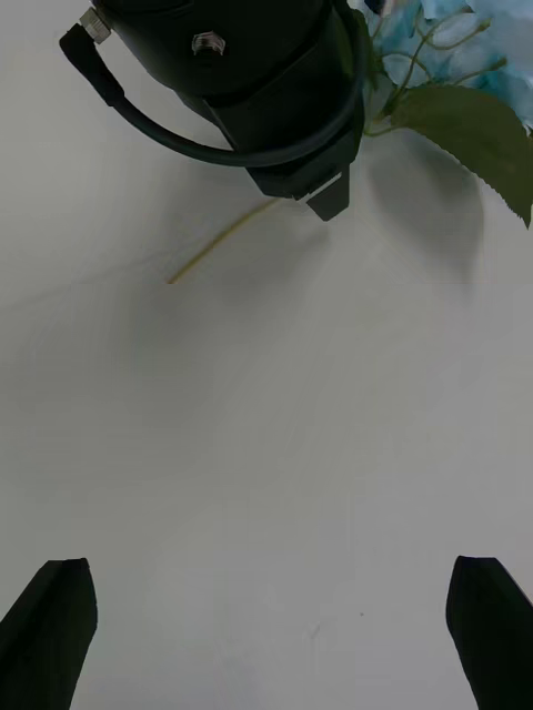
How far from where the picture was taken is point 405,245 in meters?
0.31

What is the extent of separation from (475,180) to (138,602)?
38.7 cm

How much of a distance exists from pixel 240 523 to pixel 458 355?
192 mm

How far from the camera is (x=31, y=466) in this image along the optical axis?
32.7 centimetres

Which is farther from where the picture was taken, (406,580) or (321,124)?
(406,580)

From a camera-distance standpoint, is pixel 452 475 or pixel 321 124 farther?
pixel 452 475

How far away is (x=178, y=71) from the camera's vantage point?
0.16 metres

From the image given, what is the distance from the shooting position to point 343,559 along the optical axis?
0.30 m

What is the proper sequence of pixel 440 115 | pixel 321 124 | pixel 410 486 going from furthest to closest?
pixel 410 486 → pixel 440 115 → pixel 321 124

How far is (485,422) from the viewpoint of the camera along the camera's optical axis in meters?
0.29

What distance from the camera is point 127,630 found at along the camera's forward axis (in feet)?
1.02

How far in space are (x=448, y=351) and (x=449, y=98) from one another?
0.15 meters

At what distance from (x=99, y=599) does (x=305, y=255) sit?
11.49 inches

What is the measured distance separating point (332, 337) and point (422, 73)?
171 mm

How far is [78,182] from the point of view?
13.32 inches

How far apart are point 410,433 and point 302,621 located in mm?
150

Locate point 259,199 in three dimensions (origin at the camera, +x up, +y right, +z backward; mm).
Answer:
(117, -1, -322)

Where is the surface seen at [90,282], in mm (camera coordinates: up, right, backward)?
(57, -130, -332)

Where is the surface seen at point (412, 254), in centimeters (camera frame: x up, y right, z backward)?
(7.2, 10.7, -30.8)

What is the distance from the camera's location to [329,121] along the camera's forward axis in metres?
0.19

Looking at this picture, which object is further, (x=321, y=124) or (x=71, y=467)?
(x=71, y=467)

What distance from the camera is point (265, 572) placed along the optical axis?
0.996 feet

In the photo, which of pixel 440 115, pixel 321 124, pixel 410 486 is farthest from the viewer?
pixel 410 486
